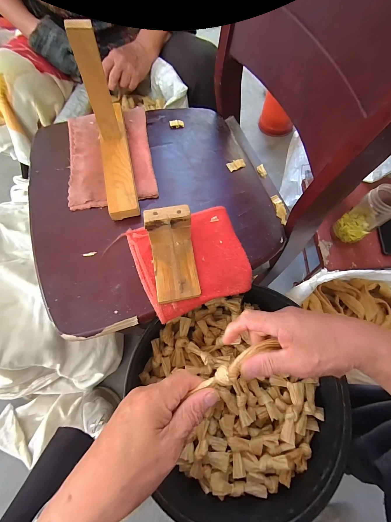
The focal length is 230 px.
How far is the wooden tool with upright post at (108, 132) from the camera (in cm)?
34.6
